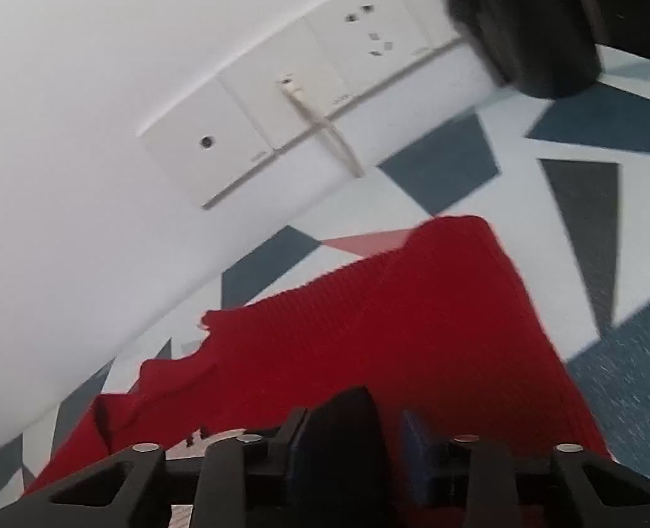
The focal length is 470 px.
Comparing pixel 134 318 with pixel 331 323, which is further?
pixel 134 318

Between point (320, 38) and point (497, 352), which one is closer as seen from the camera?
point (497, 352)

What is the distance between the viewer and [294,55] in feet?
1.213

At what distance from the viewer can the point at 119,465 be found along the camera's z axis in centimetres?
8.1

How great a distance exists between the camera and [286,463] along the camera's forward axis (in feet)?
0.299

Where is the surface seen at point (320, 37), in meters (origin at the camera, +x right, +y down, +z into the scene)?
(-0.006, -0.191, 0.367)

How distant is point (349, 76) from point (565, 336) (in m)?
0.283

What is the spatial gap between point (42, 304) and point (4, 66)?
0.242 meters

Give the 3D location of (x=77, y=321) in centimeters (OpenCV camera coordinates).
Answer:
(-26.0, 5.5, 44.7)

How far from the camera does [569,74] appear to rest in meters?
0.331

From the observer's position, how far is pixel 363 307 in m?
0.272

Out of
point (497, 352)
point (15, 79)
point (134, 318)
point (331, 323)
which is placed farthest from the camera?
point (134, 318)

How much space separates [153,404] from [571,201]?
33.7cm

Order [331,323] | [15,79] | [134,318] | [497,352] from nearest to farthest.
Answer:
[497,352], [331,323], [15,79], [134,318]

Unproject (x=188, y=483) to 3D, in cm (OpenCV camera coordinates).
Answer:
(-2.9, 4.5, 8.7)

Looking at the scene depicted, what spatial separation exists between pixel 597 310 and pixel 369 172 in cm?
25.9

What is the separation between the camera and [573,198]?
266 millimetres

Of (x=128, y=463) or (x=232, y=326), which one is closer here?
(x=128, y=463)

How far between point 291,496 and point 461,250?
0.607 feet

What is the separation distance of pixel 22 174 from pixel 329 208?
28.7 centimetres

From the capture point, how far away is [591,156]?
281 mm

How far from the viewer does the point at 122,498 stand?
68mm

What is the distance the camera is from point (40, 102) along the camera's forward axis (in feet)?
1.111
